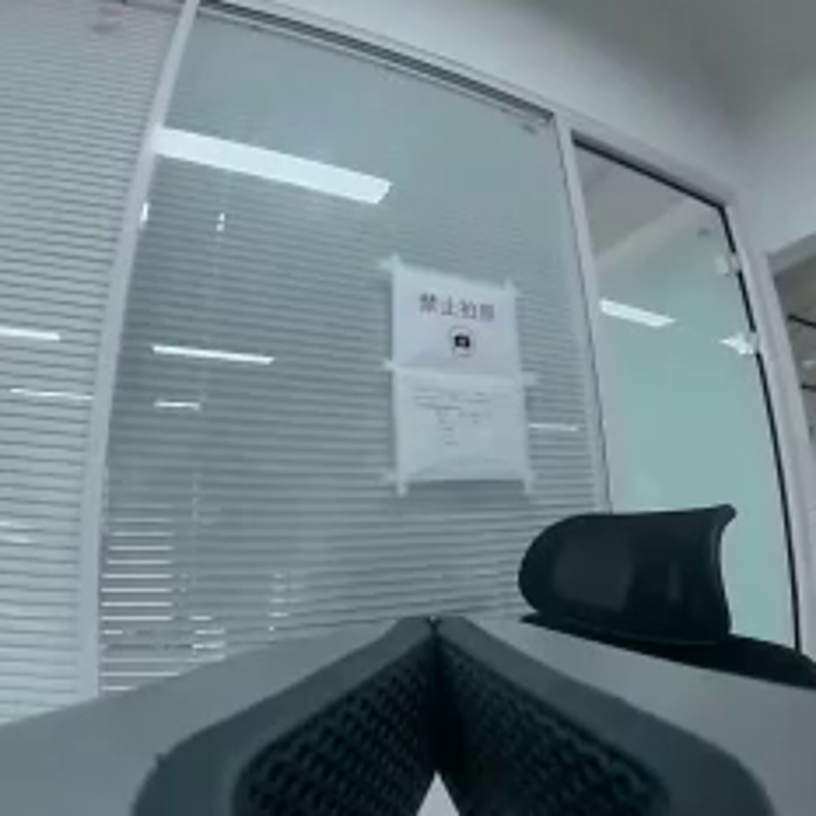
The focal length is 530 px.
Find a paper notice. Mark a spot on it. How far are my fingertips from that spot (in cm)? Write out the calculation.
Where the fingertips would meet: at (464, 597), depth ≈ 11.0 cm
Paper notice: at (457, 383), depth ≈ 109.2 cm
Forward = object depth - fingertip depth = 109.2 - 11.0 = 98.2 cm
Right of the fingertips ≈ 5.1 cm
Down from the fingertips ≈ 0.7 cm
Distance = sqrt(forward^2 + right^2 + down^2) = sqrt(98.2^2 + 5.1^2 + 0.7^2) = 98.3 cm
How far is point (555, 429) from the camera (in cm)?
118.5
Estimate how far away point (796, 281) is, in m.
2.223
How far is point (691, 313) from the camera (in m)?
1.648
